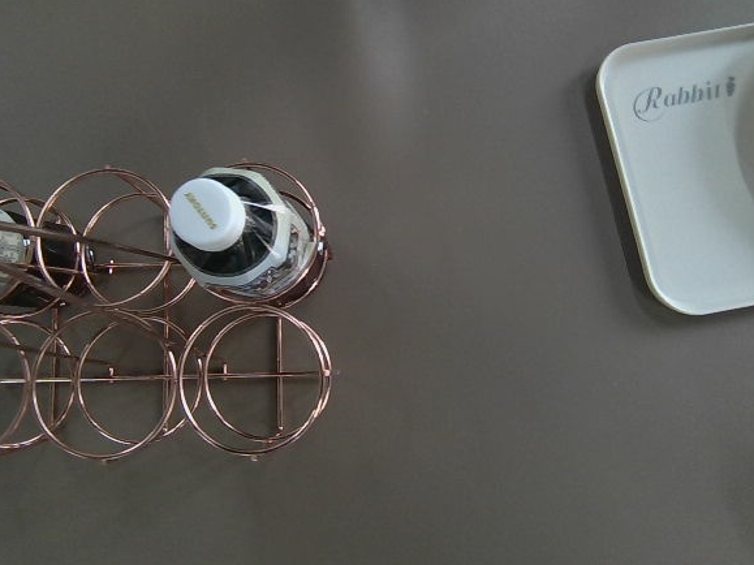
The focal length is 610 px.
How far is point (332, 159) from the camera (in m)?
0.49
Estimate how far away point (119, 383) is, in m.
0.47
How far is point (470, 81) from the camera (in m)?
0.50
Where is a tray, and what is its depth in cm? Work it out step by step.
Location: (680, 98)
Edge pixels: (681, 35), (681, 311)
Size in pixels = 311 - 35 = 276 px
True size: about 22.4 cm
Distance = focal length * true size / size in pixels = 610 * 22.4 / 276 = 49.5 cm
